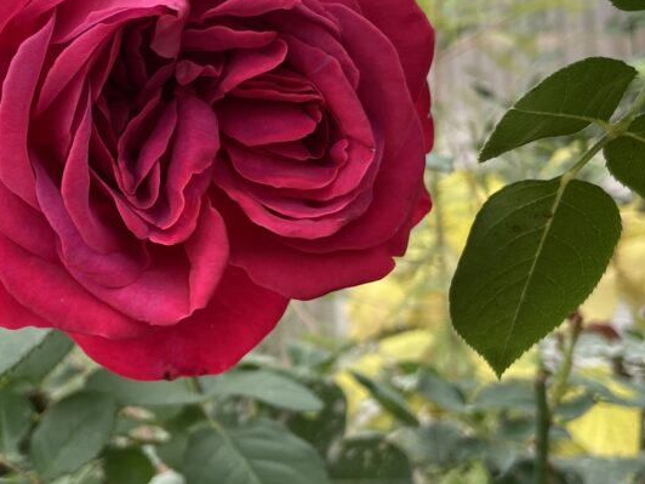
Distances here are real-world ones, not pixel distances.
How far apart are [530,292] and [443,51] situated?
3.15 ft

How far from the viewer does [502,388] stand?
1.59 feet

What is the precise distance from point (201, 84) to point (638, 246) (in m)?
0.74

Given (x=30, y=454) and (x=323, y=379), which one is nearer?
(x=30, y=454)

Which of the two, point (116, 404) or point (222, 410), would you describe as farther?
point (222, 410)

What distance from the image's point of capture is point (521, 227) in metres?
0.21

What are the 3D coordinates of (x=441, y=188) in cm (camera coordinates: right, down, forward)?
(11, -5, 93)

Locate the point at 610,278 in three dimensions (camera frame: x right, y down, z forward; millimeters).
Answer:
(255, 32, 878)

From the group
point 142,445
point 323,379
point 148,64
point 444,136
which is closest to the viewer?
point 148,64

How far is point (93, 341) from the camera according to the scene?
210mm

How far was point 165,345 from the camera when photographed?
20cm

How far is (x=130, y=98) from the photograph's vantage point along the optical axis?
0.20 metres

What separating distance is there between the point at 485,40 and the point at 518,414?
99 centimetres

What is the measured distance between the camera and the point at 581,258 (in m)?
0.22

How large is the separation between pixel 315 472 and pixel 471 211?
48 cm

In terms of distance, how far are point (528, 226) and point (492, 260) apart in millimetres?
11

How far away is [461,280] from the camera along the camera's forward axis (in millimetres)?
215

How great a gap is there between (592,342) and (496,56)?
3.17 feet

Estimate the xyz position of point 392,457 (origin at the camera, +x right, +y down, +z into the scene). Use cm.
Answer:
(3, 10, 47)

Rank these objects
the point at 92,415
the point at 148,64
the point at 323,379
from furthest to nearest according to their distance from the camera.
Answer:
the point at 323,379 → the point at 92,415 → the point at 148,64

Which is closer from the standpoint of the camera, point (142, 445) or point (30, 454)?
point (30, 454)

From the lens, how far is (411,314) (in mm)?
1002

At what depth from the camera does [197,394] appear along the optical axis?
39 cm
